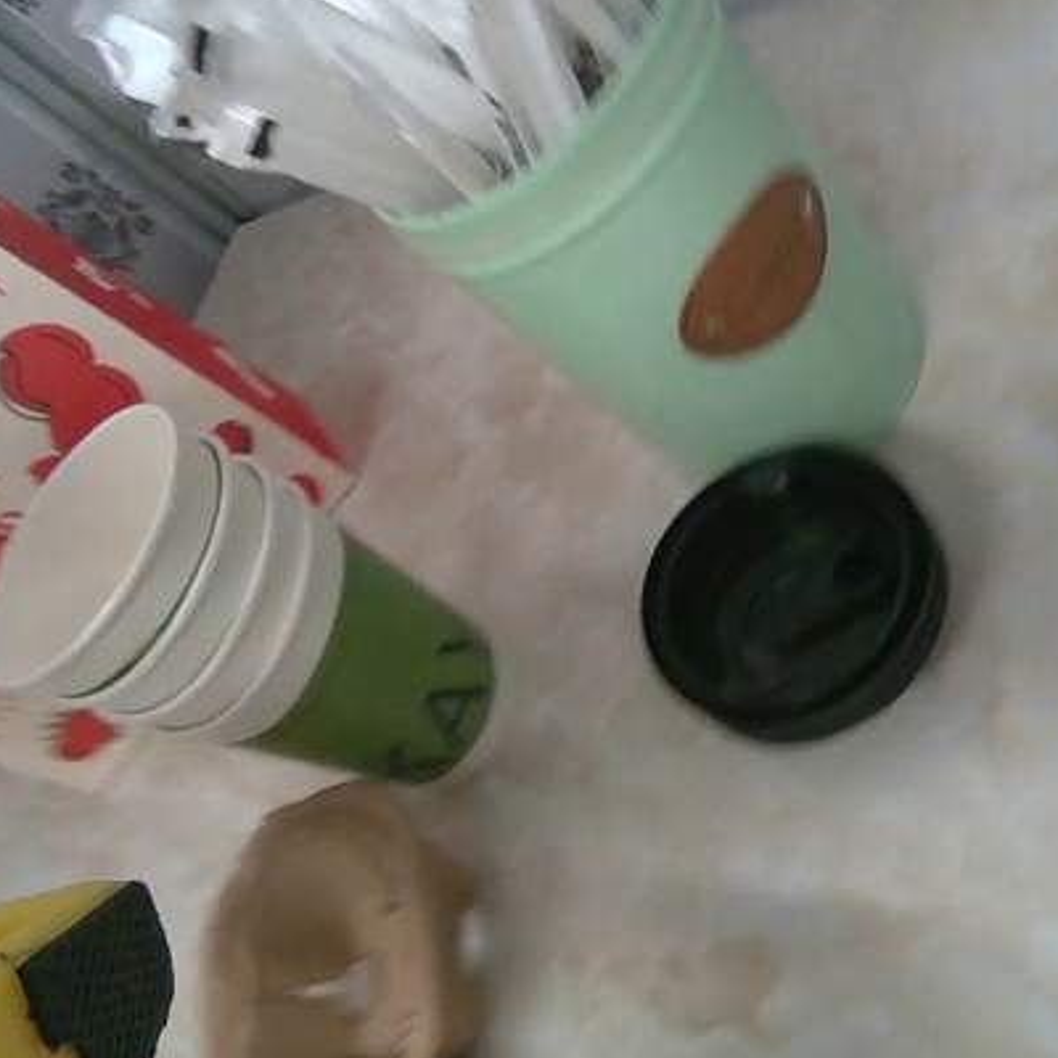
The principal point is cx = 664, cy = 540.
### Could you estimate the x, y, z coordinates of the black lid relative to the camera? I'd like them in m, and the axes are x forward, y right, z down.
0.315, 0.040, 0.016

